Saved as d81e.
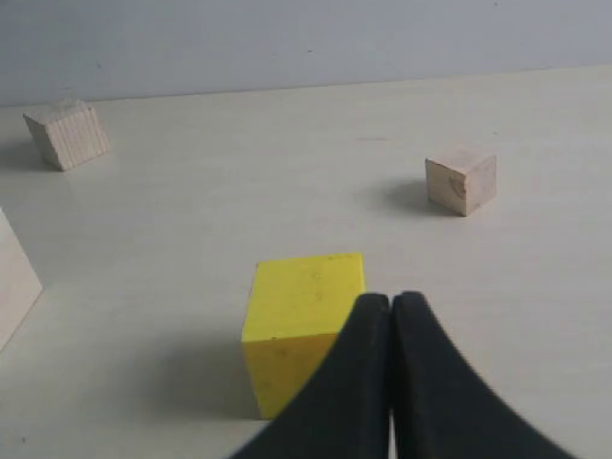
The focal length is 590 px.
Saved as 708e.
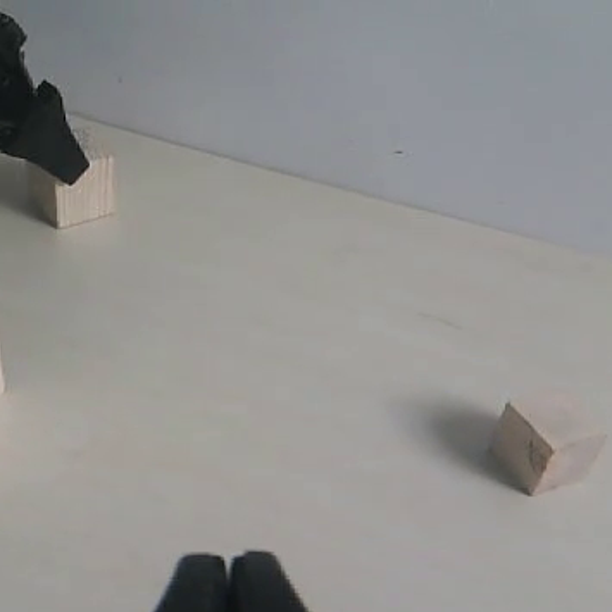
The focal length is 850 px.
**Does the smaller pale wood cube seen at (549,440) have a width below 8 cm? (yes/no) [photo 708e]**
Yes.

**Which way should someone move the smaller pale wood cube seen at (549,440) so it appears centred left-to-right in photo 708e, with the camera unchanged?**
Left.

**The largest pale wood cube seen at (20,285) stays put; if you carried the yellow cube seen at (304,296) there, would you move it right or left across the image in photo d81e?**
Left.

